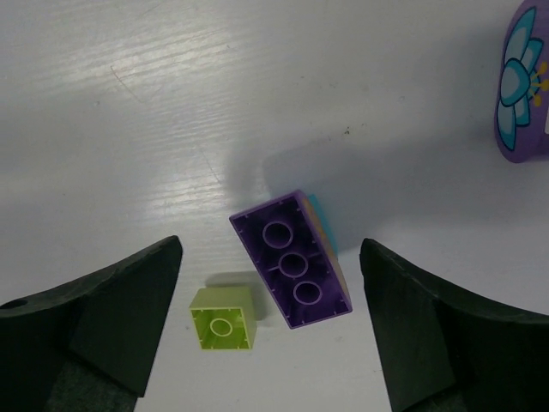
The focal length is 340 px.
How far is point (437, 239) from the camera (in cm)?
17.9
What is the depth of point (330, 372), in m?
0.224
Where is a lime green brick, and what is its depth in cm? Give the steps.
Pixel: (221, 311)
Edge pixels: (222, 288), (223, 348)
Size in the image = sqrt((223 - 222)**2 + (348 - 288)**2) = 60 px
Real size ~ 3.5 cm
Depth = focal length * real size / size in the image = 340 * 3.5 / 60 = 19.8 cm
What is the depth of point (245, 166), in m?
0.176
